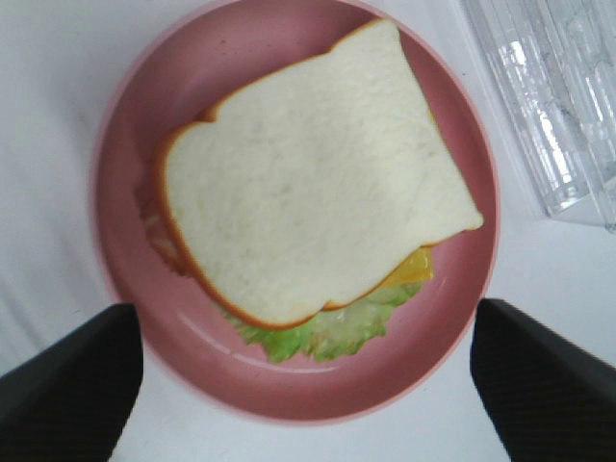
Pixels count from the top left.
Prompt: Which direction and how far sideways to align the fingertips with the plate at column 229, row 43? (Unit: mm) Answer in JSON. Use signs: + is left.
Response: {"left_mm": 34}

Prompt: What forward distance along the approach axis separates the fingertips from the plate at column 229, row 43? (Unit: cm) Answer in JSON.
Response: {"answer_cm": 13.7}

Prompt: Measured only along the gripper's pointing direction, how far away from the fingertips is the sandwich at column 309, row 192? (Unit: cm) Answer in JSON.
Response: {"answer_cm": 8.3}

